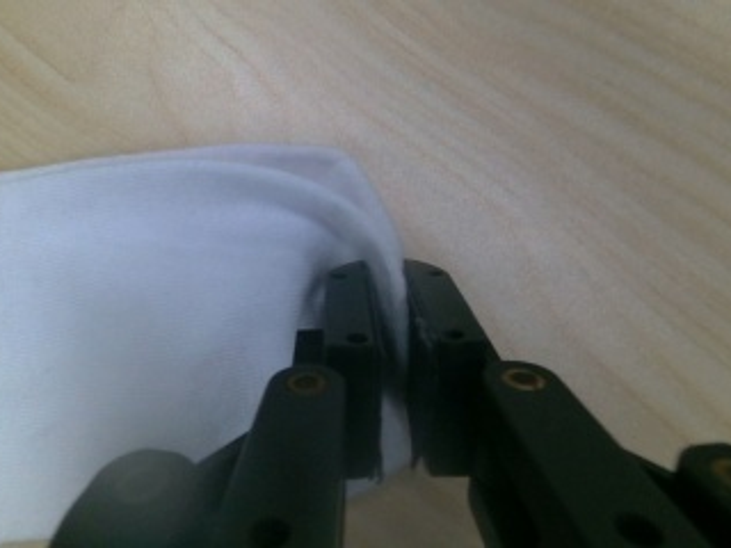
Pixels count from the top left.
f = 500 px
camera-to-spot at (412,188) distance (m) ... 0.116
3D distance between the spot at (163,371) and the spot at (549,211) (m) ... 0.092
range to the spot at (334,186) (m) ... 0.098
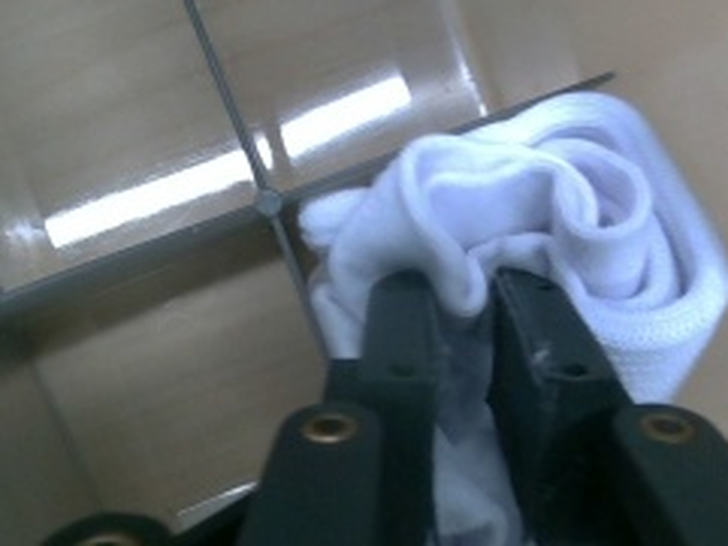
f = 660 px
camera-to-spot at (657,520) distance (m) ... 0.057
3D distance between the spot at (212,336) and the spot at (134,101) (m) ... 0.053
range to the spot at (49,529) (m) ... 0.119
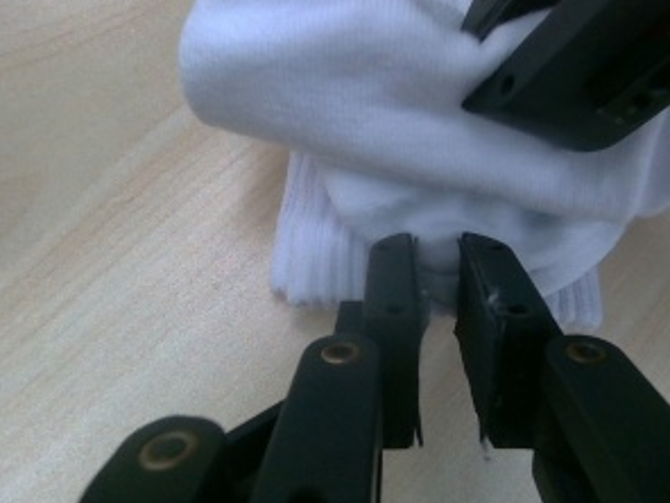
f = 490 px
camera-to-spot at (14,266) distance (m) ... 0.118
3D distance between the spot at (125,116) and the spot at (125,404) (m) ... 0.069
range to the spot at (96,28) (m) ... 0.132
